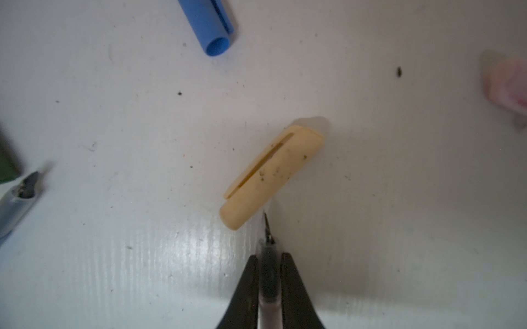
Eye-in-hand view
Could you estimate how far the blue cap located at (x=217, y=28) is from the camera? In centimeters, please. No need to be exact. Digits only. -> 8
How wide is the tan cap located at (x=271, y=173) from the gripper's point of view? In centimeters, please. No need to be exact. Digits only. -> 2
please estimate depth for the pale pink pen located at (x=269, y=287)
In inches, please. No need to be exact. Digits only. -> 4
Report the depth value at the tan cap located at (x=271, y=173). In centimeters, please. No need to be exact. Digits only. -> 8
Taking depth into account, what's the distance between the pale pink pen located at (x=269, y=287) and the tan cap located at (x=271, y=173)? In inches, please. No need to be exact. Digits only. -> 2
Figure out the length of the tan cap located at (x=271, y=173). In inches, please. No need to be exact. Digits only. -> 2
